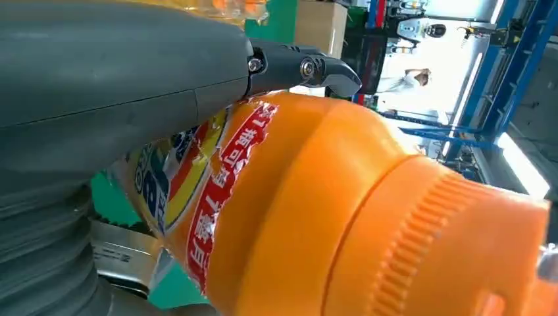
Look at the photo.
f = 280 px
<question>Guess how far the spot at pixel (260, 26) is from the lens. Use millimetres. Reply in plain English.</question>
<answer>The distance between the camera and the spot at pixel (260, 26) comes out to 659 millimeters.</answer>
